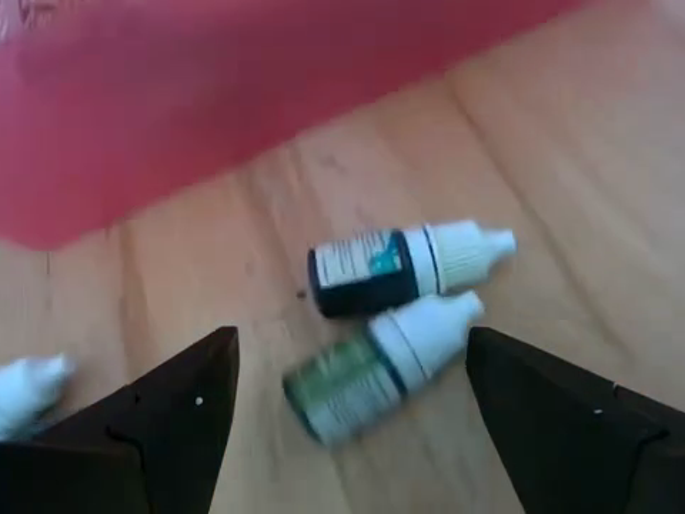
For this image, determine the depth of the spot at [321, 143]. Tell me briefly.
5.8 inches or so.
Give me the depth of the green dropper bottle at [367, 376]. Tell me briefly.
3.9 inches or so.
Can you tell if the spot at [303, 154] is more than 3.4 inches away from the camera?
yes
